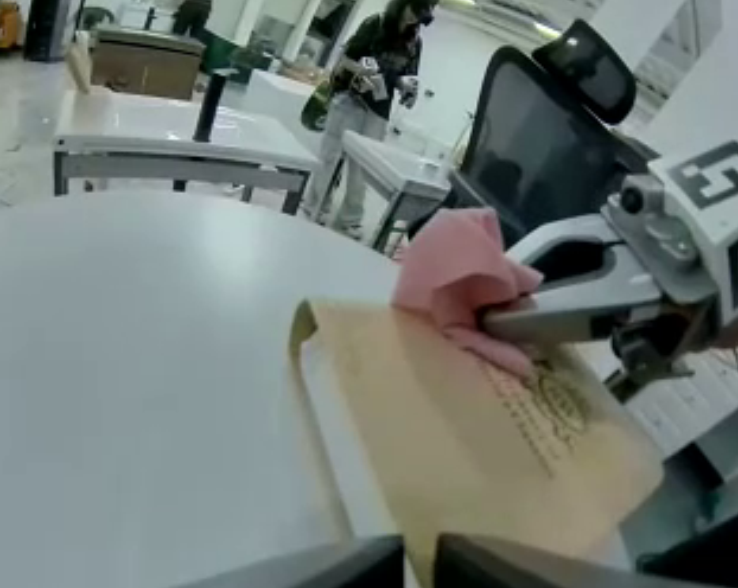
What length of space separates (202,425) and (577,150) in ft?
4.16

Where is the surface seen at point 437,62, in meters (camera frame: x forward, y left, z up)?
(5.331, -0.995, 3.745)

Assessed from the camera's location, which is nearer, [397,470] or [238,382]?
[397,470]

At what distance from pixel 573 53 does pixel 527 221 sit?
0.53m

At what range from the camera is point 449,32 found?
16.588 ft

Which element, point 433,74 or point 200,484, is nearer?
point 200,484

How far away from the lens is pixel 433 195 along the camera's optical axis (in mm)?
1491

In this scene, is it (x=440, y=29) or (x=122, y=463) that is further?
(x=440, y=29)

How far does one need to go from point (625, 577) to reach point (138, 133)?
1.07m

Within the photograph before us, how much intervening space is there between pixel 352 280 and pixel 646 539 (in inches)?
78.94

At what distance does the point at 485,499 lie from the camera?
12.3 cm

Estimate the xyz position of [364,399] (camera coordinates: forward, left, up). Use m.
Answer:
(0.142, 0.002, -0.043)

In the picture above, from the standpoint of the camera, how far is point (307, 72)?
5.36 meters

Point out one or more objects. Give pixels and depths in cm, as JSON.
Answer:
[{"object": "cover", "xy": [466, 427], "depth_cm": 14.5}, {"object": "monitor", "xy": [535, 148], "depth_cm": 99.4}]

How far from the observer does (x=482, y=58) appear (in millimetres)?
4719

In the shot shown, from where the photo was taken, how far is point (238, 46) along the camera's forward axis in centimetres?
471.1

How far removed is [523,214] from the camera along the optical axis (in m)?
1.08

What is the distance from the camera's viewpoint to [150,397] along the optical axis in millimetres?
160
